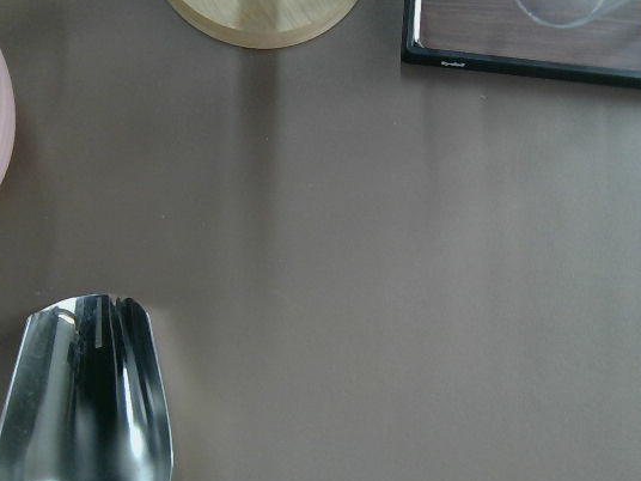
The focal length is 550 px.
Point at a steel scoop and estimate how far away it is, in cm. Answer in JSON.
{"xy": [81, 462], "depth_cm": 30.4}
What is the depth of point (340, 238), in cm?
35.3
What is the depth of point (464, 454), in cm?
34.7
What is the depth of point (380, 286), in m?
0.352
